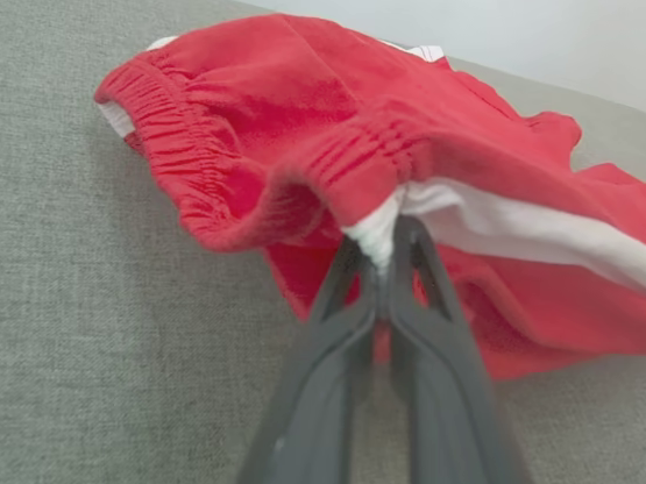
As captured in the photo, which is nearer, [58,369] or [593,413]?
[58,369]

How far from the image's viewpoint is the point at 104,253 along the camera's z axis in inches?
7.45

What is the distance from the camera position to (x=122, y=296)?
18.2 cm

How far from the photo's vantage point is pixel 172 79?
188mm

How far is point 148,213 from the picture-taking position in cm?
20.5

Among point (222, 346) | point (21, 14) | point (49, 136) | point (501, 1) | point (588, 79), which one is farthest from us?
point (588, 79)

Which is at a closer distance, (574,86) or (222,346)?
(222,346)

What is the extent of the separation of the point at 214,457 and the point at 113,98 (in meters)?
0.12

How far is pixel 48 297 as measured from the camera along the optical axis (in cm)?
17.3

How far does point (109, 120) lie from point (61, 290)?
0.07 m

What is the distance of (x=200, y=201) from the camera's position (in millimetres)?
161

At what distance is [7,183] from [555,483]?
0.21 m

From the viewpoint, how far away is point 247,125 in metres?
0.19

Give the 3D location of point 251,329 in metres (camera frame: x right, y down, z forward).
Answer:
(-0.023, 0.028, 0.191)

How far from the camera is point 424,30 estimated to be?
63.1cm

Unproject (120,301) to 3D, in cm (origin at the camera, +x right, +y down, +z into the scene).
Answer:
(-6.1, 1.8, 18.0)

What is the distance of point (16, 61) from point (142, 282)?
12.4cm
